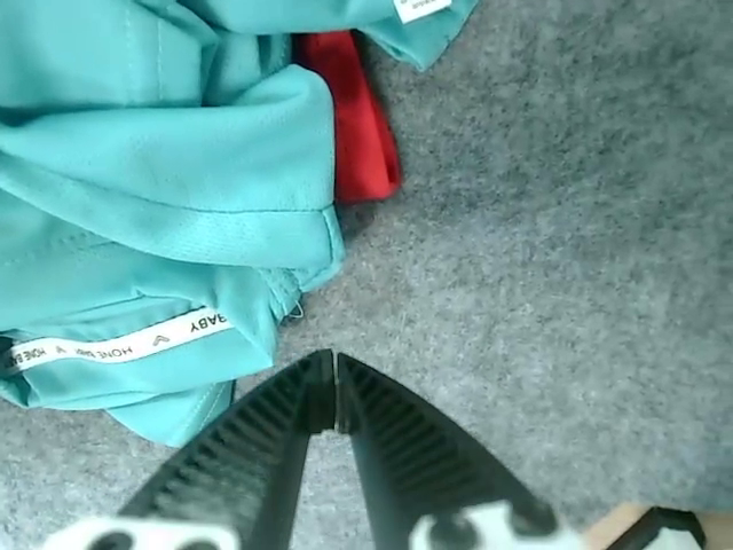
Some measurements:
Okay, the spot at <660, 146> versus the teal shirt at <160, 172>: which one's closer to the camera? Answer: The teal shirt at <160, 172>.
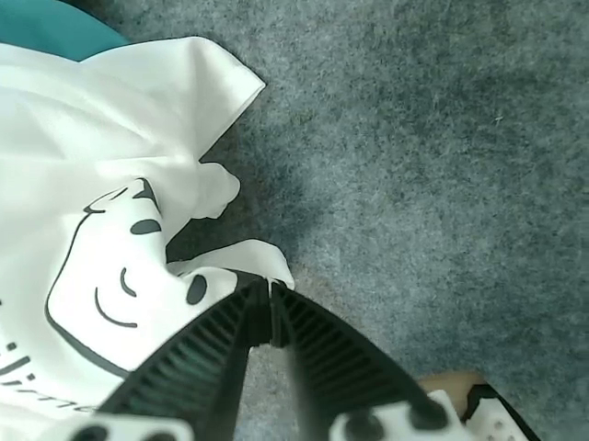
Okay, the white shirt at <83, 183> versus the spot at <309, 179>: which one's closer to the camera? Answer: The white shirt at <83, 183>.
